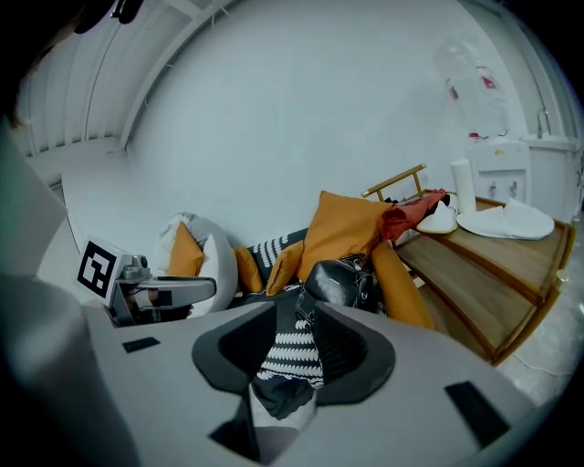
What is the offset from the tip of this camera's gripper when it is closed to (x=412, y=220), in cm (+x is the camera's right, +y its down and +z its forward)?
(37.7, -9.5, 23.9)

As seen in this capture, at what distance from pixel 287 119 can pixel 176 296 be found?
887mm

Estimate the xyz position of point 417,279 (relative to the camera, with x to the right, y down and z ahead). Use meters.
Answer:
(0.813, 0.299, 0.694)

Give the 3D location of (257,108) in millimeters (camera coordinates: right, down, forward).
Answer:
(-208, -747, 637)

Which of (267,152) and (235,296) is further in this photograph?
(235,296)

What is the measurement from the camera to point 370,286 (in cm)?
35.6

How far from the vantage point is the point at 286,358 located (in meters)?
0.42

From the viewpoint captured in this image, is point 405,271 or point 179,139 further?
point 179,139

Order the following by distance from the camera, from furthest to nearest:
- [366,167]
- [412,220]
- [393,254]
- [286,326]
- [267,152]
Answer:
[267,152] > [366,167] > [286,326] > [393,254] > [412,220]

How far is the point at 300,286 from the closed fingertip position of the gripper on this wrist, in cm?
72.8

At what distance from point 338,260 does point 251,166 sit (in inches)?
28.75

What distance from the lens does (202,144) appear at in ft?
2.54

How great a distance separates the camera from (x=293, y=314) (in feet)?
2.03

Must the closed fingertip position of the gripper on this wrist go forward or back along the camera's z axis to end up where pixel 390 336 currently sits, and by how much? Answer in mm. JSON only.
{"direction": "back", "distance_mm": 56}

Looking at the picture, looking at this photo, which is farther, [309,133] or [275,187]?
[275,187]

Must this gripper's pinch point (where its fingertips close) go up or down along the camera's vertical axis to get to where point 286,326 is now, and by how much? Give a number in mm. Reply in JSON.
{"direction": "down", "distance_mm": 377}

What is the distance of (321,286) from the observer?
0.49 metres

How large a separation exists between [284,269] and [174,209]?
1.16 meters

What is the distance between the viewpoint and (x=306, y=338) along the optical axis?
47.2 centimetres

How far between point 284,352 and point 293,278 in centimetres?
40.4

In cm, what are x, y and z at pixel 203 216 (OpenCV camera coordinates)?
(-70.8, -13.7, 98.5)

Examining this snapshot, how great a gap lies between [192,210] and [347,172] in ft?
3.86

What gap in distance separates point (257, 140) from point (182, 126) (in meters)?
0.71

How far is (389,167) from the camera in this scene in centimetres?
61.0

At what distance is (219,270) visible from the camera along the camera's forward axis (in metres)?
0.72

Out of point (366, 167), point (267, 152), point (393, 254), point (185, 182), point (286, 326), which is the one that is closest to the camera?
point (393, 254)

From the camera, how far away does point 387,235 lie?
46.5 centimetres
